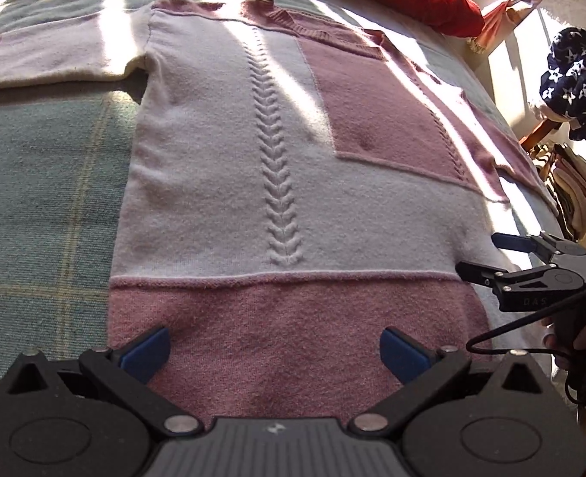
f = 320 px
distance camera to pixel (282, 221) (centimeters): 21
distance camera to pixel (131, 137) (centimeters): 19
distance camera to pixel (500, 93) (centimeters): 142
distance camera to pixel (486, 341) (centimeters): 24
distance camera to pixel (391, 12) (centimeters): 60
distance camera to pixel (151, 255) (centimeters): 16
